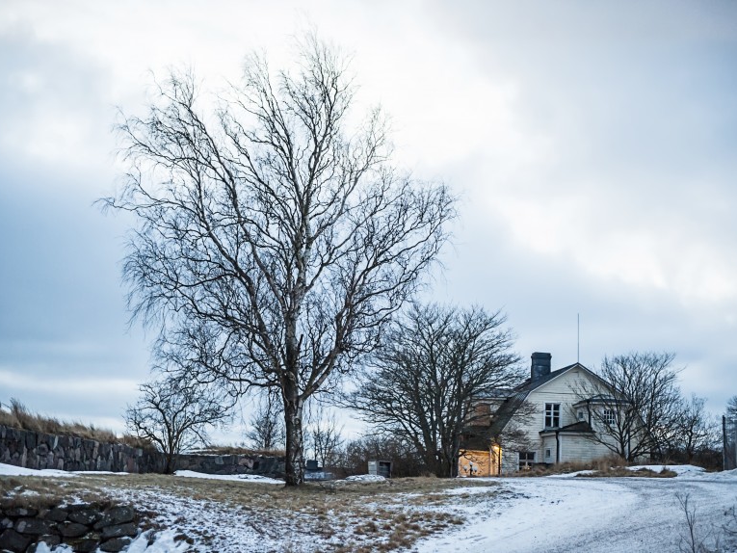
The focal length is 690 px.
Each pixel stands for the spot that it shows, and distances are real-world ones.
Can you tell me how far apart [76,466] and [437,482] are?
10018mm

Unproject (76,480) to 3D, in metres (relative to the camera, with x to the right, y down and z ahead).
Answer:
(-5.37, 3.75, 12.74)

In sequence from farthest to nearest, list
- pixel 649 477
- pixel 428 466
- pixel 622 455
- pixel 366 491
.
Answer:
pixel 622 455 > pixel 428 466 > pixel 649 477 > pixel 366 491

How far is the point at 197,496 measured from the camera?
1318 centimetres

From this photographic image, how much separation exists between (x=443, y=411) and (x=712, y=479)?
16.0 m

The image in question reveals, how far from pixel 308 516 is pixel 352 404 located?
70.2 ft

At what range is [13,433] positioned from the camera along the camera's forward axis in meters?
14.2

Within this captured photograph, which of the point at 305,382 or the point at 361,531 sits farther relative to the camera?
the point at 305,382

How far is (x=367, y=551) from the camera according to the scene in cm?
1074

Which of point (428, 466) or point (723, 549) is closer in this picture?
point (723, 549)

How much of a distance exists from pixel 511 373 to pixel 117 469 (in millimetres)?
20445

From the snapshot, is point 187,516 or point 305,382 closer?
point 187,516

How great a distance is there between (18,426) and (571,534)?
11.3 m

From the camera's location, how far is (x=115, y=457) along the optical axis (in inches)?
769

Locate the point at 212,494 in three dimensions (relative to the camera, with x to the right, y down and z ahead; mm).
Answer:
(-3108, 4348, 13784)

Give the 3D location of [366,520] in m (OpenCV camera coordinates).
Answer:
(-0.04, 4.47, 12.66)

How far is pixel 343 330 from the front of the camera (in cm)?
1839

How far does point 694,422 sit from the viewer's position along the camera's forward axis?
43022 millimetres

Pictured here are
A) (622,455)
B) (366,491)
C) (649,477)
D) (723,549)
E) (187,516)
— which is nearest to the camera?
(723,549)

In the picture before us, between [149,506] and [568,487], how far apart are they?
10864 mm

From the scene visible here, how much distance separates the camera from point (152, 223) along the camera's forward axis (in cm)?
1796

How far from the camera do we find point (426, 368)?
34.0 m

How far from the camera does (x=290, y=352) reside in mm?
17851
